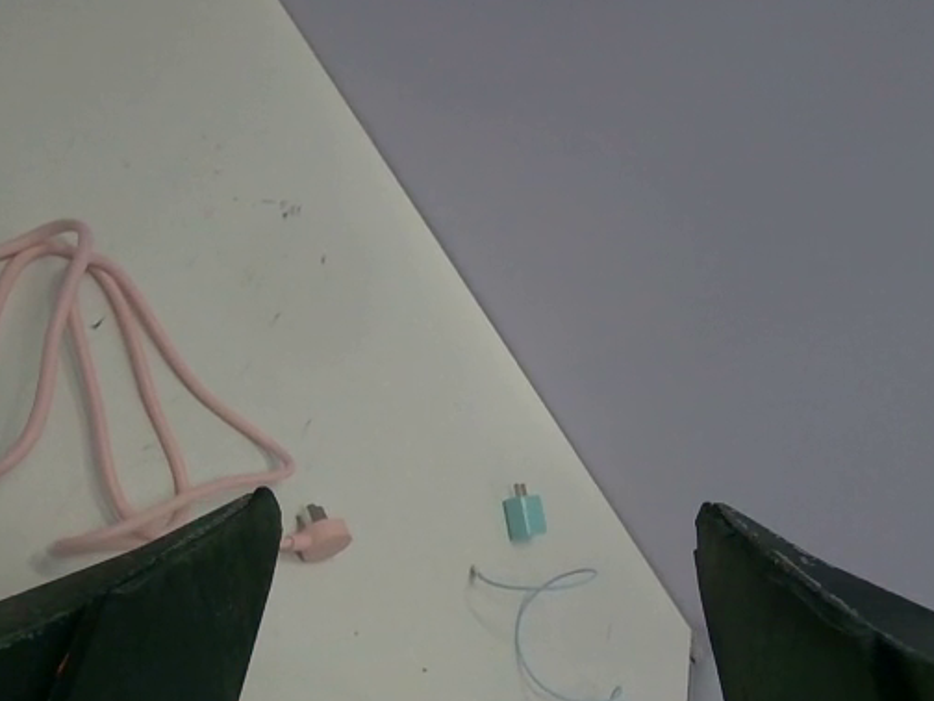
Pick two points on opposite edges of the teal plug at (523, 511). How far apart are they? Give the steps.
Real size ≈ 6.3 cm
Edge pixels: (518, 484), (529, 540)
Size in pixels = √((529 - 518)² + (540 - 484)²) = 57 px
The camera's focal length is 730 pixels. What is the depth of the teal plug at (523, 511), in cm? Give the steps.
Depth = focal length · real size / size in pixels = 730 · 6.3 / 57 = 80.7 cm
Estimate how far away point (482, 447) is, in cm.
76.0
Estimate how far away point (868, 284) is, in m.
0.696
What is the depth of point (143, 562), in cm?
10.4
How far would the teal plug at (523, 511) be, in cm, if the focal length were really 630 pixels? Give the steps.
Depth = focal length · real size / size in pixels = 630 · 6.3 / 57 = 69.6 cm
